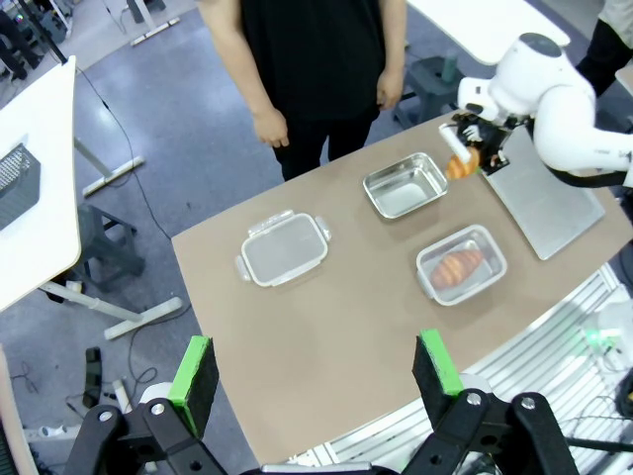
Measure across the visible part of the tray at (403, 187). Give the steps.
Actual span ~ 18.6 cm
Opposite edges: (372, 202), (438, 168)
Apparent span = sqrt((438 - 372)**2 + (202 - 168)**2) = 74 px
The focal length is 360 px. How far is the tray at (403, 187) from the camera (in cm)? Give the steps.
Distance from the camera = focal length * actual span / apparent span = 360 * 18.6 / 74 = 90.5 cm
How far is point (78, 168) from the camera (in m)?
2.167
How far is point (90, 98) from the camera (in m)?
2.410
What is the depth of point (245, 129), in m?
2.108
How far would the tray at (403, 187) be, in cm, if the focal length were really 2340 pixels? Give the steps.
Distance from the camera = focal length * actual span / apparent span = 2340 * 18.6 / 74 = 588.2 cm
